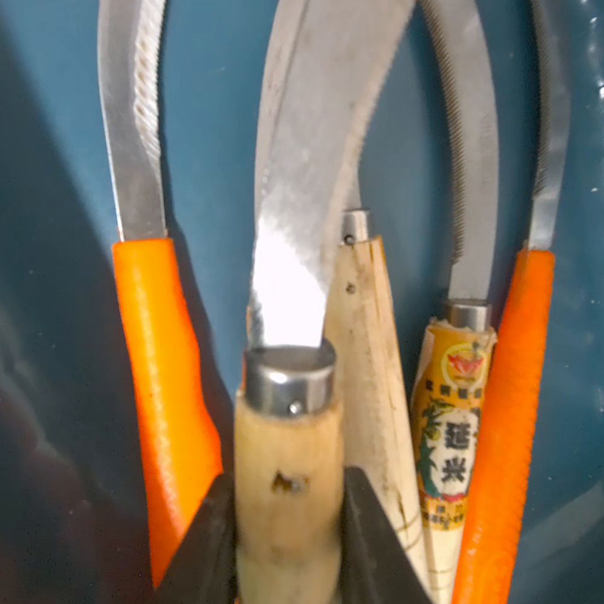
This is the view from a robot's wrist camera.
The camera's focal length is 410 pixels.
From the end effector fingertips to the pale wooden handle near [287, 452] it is 3.3 centimetres.
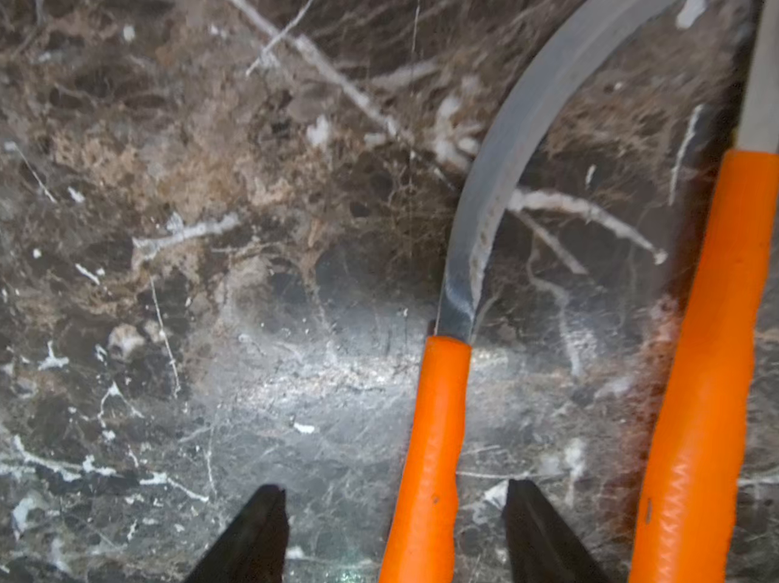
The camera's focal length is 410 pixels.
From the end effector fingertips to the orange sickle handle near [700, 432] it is 10.0 centimetres.
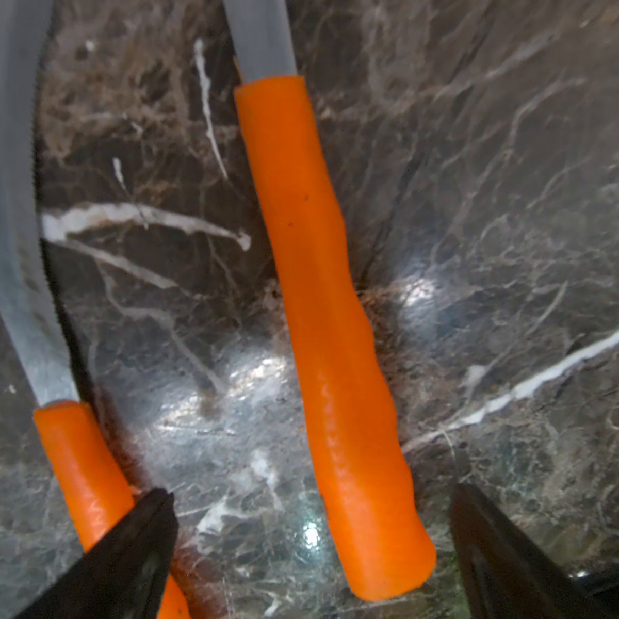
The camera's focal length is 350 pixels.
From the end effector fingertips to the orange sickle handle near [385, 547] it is 2.9 centimetres.
